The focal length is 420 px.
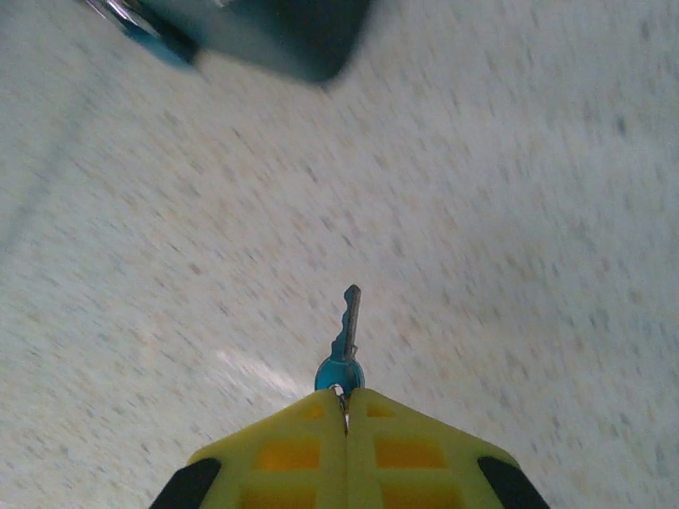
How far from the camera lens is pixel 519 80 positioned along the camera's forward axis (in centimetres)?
14.9

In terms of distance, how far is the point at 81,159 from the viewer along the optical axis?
22.2cm

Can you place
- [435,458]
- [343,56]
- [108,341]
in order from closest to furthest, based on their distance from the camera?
[435,458]
[343,56]
[108,341]

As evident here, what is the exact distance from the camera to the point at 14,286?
0.795ft

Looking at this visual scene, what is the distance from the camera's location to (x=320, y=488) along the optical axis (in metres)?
0.06

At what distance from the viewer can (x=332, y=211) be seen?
174 mm

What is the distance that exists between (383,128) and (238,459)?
13.6 cm

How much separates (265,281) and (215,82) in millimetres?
96

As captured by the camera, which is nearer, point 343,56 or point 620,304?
point 620,304

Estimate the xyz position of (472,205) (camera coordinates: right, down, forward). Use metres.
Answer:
(0.049, -0.020, 0.155)

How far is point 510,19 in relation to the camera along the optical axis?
15.0 cm

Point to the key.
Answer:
(347,327)

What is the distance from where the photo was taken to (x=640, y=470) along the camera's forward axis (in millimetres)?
139

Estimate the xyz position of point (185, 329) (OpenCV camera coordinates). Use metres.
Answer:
(-0.076, 0.034, 0.201)

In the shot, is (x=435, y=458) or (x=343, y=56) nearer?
(x=435, y=458)

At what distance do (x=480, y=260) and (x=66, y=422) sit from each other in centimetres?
23.7

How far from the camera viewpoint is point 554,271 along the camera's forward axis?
0.15m

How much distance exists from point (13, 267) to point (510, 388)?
0.901 ft
